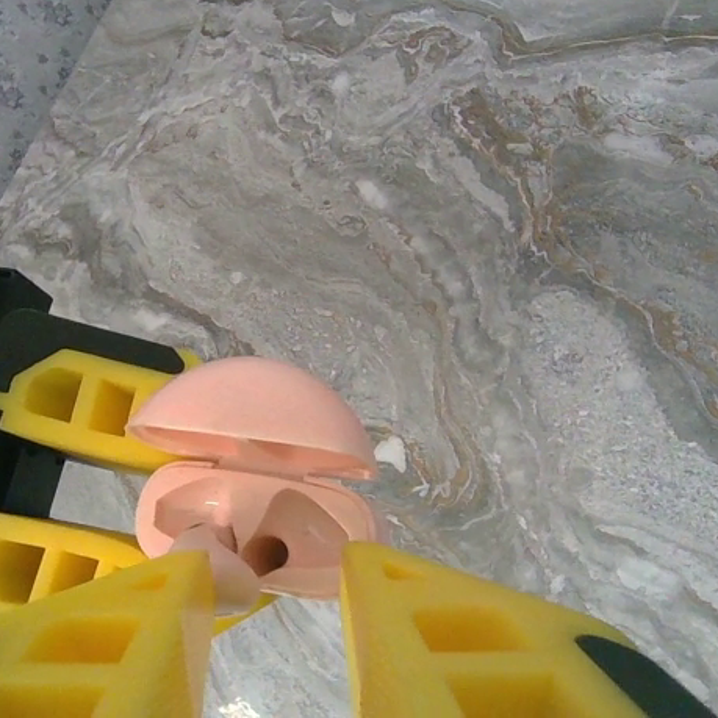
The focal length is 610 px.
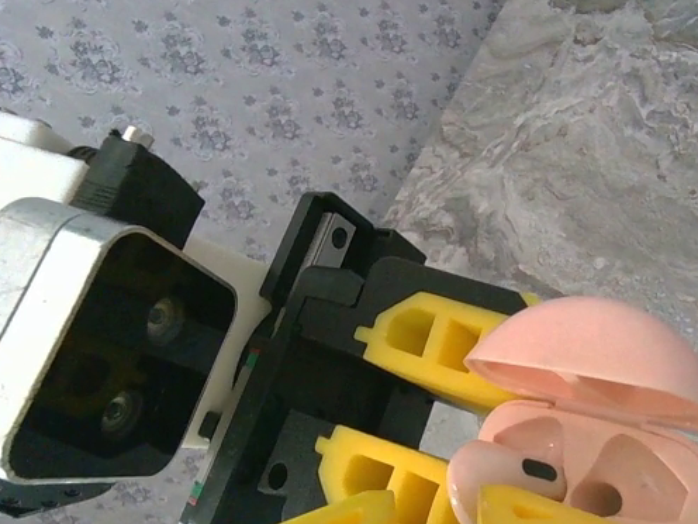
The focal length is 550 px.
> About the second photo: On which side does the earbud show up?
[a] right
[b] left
[a]
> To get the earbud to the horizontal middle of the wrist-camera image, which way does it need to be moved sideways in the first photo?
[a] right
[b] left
[a]
